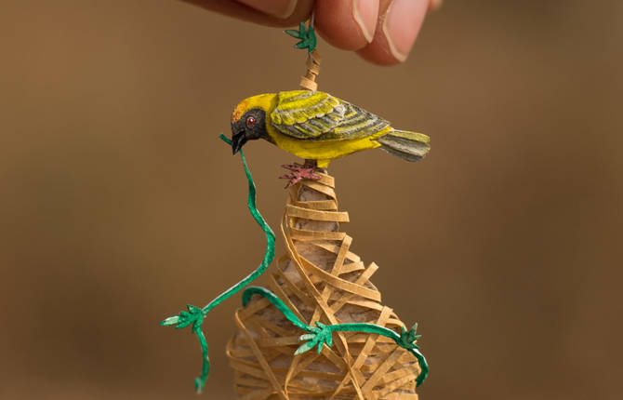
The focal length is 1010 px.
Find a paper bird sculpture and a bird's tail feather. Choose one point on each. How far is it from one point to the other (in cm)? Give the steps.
Paper bird sculpture: at (319, 129), depth ~ 28.1 cm
Bird's tail feather: at (405, 144), depth ~ 29.2 cm
Offset in the image plane ~ 2.5 cm
Depth offset = 29.2 - 28.1 = 1.1 cm
Straight-line distance = sqrt(offset in the image plane**2 + depth offset**2) = sqrt(2.5**2 + 1.1**2) = 2.7 cm
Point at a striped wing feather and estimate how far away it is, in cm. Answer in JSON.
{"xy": [322, 117], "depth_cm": 28.3}
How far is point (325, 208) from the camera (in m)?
0.290
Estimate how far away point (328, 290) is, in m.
0.282
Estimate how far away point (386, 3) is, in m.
0.299
